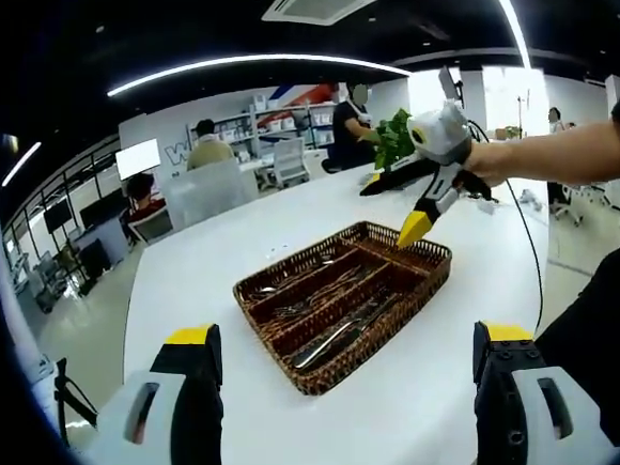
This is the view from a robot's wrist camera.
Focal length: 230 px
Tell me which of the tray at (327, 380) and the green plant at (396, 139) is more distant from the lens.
the green plant
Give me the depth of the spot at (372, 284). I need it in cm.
around 36.9 centimeters
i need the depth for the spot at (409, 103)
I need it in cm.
around 460.5 centimeters
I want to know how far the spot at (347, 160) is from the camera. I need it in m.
around 1.746 meters
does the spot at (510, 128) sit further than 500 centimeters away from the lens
nope
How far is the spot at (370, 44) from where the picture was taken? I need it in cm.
around 326.7 centimeters
